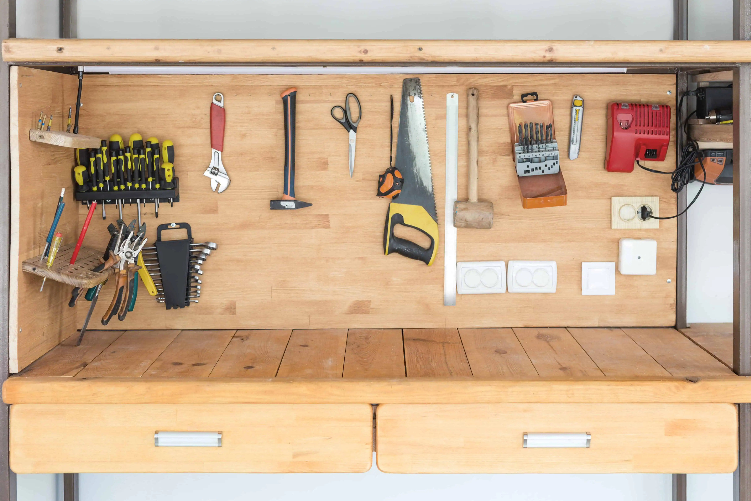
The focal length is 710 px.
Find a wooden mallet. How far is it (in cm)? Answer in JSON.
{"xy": [473, 206], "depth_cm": 172.9}
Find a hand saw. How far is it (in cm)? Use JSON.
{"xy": [413, 180], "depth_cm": 174.8}
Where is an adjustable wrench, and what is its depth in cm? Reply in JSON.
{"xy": [217, 145], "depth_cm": 173.3}
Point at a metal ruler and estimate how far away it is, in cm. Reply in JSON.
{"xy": [451, 199], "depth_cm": 175.2}
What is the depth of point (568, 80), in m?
1.736
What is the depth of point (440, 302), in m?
1.793
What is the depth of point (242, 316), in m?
1.790
